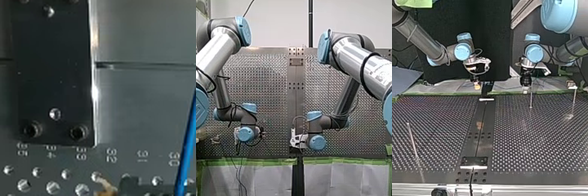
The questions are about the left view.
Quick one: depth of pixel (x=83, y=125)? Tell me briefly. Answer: Measured from the camera, pixel (x=83, y=125) is 281 millimeters away.
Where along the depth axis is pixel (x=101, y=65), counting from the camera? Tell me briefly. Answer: Pixel (x=101, y=65) is at a depth of 276 millimeters.
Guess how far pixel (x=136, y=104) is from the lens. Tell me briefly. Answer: From the viewpoint of this photo, pixel (x=136, y=104) is 272 millimeters away.
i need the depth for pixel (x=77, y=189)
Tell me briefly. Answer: In camera coordinates, pixel (x=77, y=189) has a depth of 296 millimeters.
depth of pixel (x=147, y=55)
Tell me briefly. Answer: Pixel (x=147, y=55) appears at a camera distance of 265 millimeters.
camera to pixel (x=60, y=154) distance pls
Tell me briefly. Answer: From where the picture was taken, pixel (x=60, y=154) is about 295 millimeters away.
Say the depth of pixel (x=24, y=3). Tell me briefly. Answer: The z-distance from the camera to pixel (x=24, y=3) is 283 millimeters.
